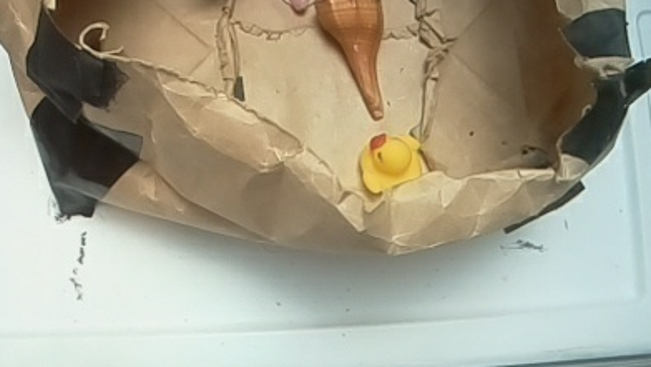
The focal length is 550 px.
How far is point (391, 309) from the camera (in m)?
0.293
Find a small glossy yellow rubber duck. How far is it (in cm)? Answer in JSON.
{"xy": [394, 161], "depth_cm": 28.8}
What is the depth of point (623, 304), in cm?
28.9
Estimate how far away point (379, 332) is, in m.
0.292
